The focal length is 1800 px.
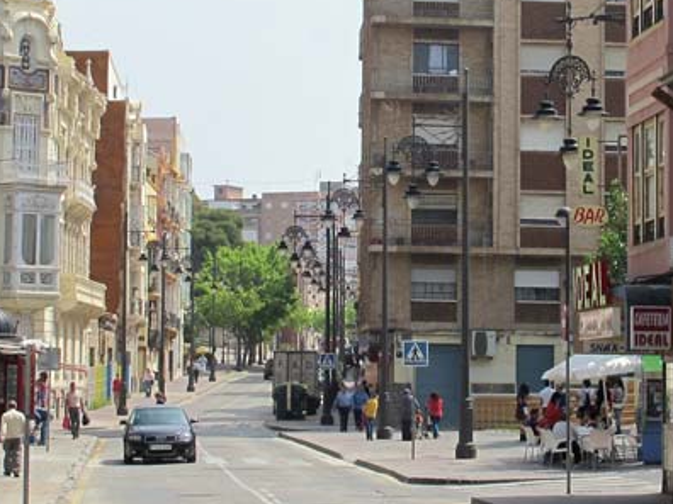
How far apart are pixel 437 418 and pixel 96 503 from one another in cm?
3085

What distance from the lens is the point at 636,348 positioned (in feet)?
93.1

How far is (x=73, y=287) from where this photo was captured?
257ft

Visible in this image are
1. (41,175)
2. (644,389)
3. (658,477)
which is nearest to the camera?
(658,477)

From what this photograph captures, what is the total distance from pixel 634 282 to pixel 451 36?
45531 mm

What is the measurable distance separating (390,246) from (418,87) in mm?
7001

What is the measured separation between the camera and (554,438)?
40.9 m

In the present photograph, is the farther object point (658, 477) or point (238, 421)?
point (238, 421)

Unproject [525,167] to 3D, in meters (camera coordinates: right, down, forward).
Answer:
(8.11, -3.63, 76.85)

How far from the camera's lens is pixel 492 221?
76596 millimetres

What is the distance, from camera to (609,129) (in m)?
78.0

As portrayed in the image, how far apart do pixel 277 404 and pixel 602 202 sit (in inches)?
701

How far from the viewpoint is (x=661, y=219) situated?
31768mm

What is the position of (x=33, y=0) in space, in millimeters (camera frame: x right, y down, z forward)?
(-12103, -10053, 72391)

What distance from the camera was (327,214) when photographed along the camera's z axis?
7050 centimetres

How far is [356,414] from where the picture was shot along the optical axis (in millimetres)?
72348

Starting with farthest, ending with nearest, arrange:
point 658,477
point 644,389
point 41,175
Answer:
point 41,175 → point 644,389 → point 658,477

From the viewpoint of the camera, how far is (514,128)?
251ft

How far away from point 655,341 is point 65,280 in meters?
51.6

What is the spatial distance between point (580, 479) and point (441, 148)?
4195 cm

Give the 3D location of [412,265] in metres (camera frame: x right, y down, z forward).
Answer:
(3.24, 0.58, 77.16)

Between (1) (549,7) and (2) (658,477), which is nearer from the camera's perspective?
(2) (658,477)
